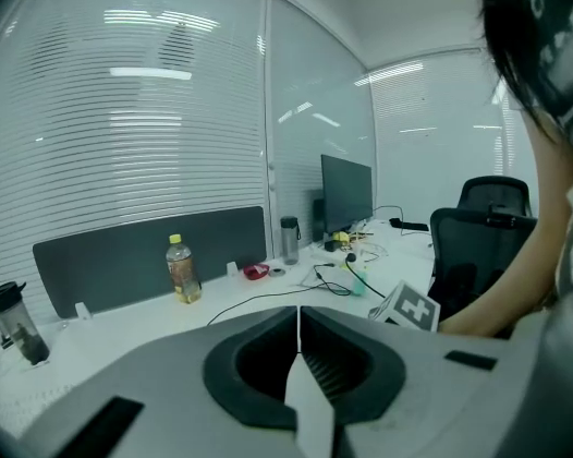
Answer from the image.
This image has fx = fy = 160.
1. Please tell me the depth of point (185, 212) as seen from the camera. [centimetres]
I'd estimate 50.7 centimetres.
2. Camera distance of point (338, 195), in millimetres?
Around 789 millimetres.
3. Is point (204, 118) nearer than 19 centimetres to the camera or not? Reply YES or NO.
NO
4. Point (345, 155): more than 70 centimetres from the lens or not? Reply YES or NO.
YES
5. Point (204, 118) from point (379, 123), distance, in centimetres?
That's roughly 163.3 centimetres.
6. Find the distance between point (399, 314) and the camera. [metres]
0.137 metres, roughly.
